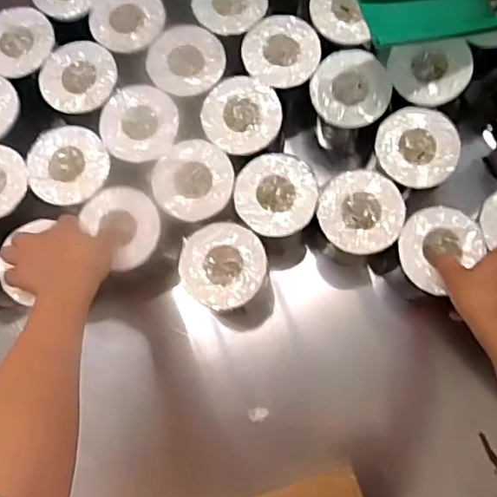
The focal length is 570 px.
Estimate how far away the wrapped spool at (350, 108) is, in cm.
71.5
